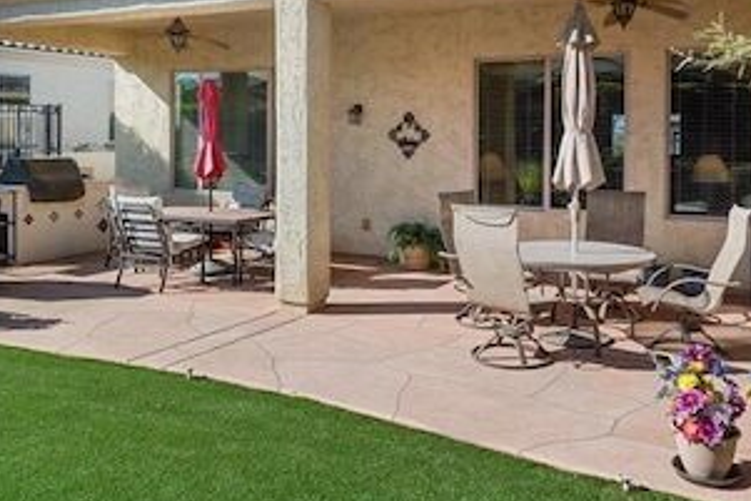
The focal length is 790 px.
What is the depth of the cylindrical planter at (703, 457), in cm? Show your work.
Edge pixels: (675, 457), (736, 457)
Physical size ≈ 30.2 cm
Size in the image = 736 - 675 = 61 px
Depth = focal length · physical size / size in the image = 790 · 30.2 / 61 = 391.1 cm
